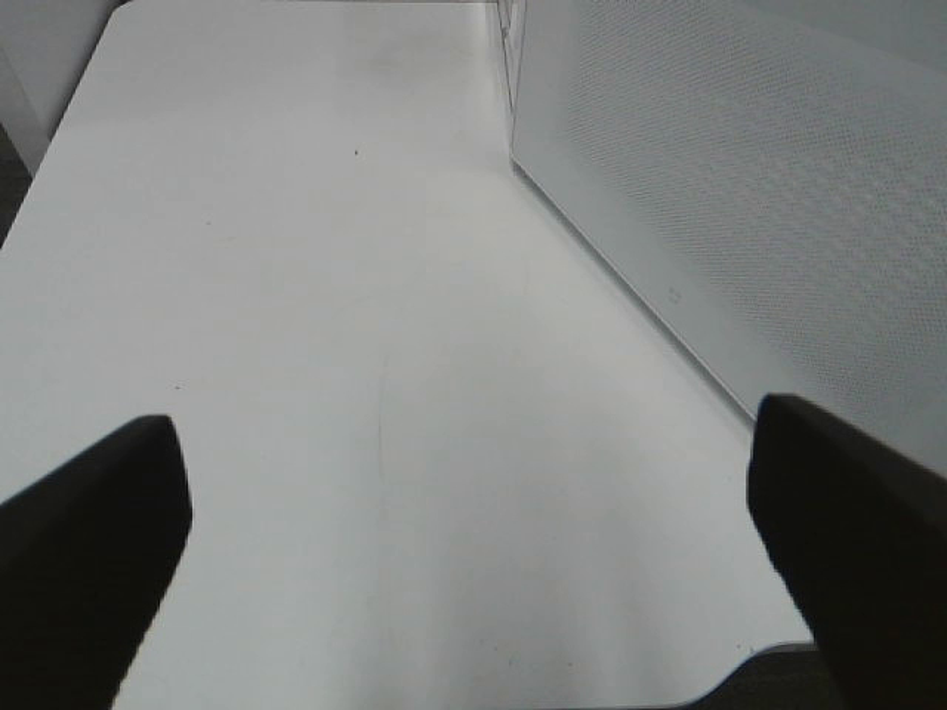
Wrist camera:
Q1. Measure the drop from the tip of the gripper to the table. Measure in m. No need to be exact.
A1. The drop is 0.24 m.

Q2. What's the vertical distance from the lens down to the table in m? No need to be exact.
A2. The camera is at 0.35 m.

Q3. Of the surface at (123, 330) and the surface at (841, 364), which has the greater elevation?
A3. The surface at (841, 364) is higher.

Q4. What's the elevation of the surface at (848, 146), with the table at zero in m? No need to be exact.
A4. Its height is 0.18 m.

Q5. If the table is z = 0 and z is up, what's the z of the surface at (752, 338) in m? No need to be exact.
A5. Its height is 0.06 m.

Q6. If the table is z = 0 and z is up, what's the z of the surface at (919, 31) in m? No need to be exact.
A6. It's 0.23 m up.

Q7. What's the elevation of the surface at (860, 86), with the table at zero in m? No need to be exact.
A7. It's 0.20 m up.

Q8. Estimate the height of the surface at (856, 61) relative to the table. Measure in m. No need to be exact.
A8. It's 0.21 m up.

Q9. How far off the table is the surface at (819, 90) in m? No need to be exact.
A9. It's 0.19 m up.

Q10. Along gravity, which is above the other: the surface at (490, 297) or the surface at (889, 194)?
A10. It's the surface at (889, 194).

